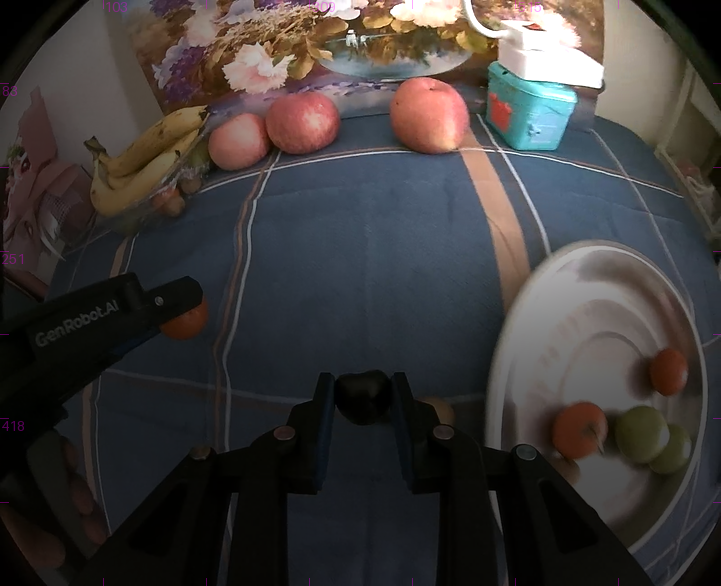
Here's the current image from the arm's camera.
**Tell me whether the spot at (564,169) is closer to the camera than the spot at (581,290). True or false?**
False

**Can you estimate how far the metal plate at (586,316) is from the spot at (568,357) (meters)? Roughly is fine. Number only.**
0.04

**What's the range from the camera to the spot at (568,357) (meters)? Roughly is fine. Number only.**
0.15

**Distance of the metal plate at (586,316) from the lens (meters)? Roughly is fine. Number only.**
0.15

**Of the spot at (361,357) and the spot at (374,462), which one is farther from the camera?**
spot at (361,357)

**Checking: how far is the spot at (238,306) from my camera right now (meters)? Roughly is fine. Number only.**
0.20

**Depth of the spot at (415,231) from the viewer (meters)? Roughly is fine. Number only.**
0.19

